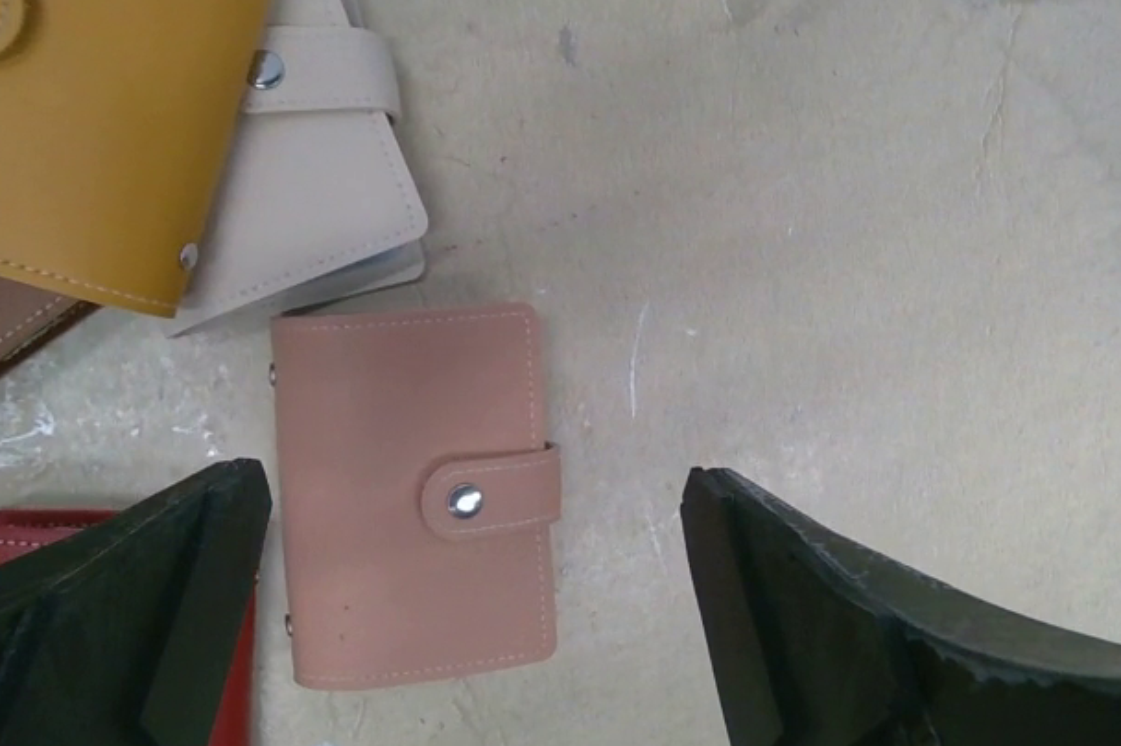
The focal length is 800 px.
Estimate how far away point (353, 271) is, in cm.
22.8
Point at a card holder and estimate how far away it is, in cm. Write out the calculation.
Pixel: (393, 511)
Edge pixels: (410, 311), (431, 679)
Size in the image = √((431 - 410)² + (679 - 311)²) = 369 px
Actual size ≈ 10.3 cm
Depth = focal length · actual size / size in the image = 800 · 10.3 / 369 = 22.3 cm
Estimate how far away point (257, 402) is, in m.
0.23
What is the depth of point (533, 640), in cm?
22.9
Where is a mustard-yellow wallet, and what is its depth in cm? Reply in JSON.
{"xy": [35, 91], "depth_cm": 16.6}
